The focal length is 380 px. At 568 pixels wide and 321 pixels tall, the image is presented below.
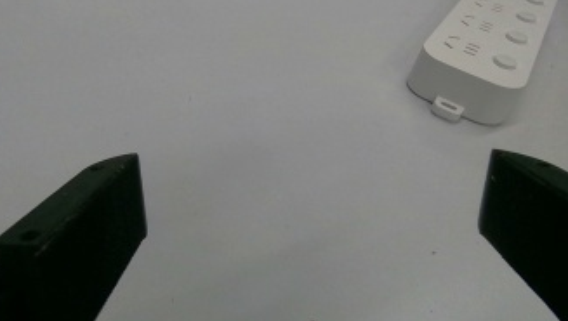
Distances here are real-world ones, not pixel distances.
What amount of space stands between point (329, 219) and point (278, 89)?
0.10 metres

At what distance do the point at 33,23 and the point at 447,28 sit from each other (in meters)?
0.29

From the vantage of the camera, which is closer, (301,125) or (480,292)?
(480,292)

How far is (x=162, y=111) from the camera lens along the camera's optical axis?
21.7 centimetres

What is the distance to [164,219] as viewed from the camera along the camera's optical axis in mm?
174

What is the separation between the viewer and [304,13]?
31.3 cm

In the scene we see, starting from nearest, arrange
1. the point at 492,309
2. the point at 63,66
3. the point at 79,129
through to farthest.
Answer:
the point at 492,309
the point at 79,129
the point at 63,66

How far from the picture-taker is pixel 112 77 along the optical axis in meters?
0.23

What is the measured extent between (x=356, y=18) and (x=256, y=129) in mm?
165

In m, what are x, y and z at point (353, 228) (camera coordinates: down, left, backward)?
(0.032, -0.033, -0.183)

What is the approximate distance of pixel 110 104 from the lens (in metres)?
0.22

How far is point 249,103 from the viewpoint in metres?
0.23

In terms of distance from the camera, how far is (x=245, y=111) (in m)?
0.23

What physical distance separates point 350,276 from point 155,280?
0.08m

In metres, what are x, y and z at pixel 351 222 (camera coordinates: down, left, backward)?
(0.030, -0.033, -0.185)

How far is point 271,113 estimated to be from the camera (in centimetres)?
22.8

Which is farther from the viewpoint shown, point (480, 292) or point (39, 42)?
point (39, 42)

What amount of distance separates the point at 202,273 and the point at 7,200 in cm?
9.9

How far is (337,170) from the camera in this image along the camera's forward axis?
0.675 ft

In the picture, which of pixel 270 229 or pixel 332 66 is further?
pixel 332 66

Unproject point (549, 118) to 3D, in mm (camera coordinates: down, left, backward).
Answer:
(-28, -180, -258)

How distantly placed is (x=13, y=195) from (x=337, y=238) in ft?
0.51

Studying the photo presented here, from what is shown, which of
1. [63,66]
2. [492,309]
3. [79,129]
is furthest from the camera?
[63,66]
